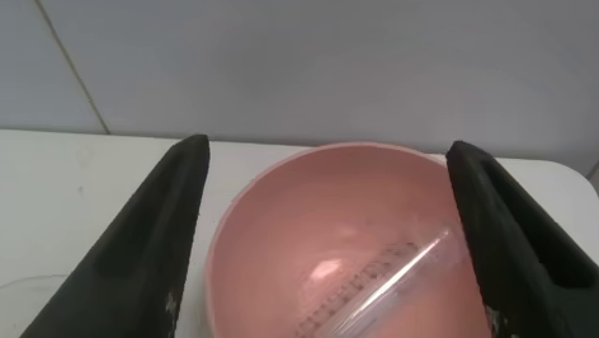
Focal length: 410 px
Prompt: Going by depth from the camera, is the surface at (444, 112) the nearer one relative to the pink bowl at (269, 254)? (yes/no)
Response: no

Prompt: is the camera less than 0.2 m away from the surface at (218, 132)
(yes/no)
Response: no

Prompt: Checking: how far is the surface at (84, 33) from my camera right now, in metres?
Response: 0.275 m

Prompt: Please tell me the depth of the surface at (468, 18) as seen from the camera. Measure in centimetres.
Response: 23.8 cm

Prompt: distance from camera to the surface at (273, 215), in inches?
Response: 9.0 in

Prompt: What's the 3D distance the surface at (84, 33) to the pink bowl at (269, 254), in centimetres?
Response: 19.5 cm

